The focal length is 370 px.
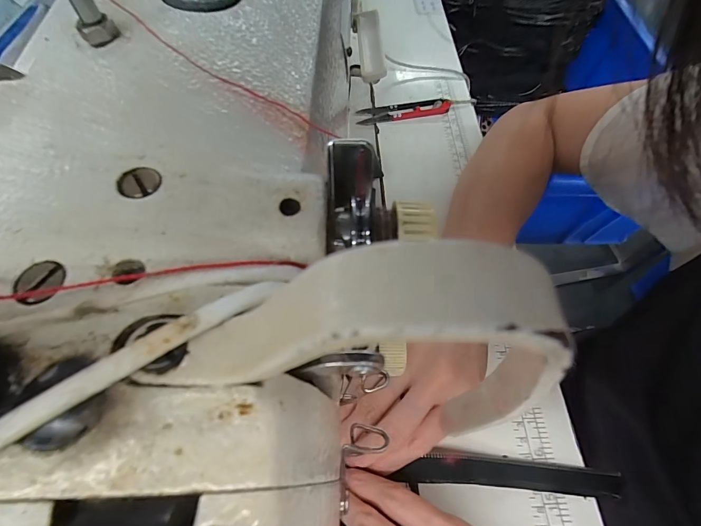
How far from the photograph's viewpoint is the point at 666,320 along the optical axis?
0.265m

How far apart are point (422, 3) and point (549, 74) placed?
34.7cm

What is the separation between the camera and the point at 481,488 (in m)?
0.227

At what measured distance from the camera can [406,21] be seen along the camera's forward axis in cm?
52.5

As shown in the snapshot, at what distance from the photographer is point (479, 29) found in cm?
62.9

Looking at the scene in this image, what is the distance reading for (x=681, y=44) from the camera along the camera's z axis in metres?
0.637

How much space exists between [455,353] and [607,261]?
3.597 ft

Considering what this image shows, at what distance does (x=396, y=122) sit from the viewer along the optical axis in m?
0.398

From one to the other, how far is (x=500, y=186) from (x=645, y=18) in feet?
1.982

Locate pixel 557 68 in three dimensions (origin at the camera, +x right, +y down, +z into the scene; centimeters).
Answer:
(40.5, -38.0, 71.5)

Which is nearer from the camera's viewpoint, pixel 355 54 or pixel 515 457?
pixel 515 457

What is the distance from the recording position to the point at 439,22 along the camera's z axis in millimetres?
530

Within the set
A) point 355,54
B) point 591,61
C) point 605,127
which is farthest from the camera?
point 591,61

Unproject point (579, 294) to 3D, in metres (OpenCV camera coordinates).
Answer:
(0.783, 0.107, 1.248)

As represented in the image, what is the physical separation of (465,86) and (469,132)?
8.7cm

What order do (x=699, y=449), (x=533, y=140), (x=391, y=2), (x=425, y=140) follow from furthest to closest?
(x=391, y=2)
(x=425, y=140)
(x=533, y=140)
(x=699, y=449)

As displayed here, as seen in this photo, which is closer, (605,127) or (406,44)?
(605,127)

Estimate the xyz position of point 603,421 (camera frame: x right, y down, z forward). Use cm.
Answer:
(21.2, 13.3, 30.7)

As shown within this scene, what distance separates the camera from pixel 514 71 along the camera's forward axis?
2.326 feet

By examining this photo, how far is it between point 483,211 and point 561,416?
0.161 meters

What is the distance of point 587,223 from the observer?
57.4 cm

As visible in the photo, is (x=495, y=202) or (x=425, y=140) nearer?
(x=495, y=202)

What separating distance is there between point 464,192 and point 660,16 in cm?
63.0
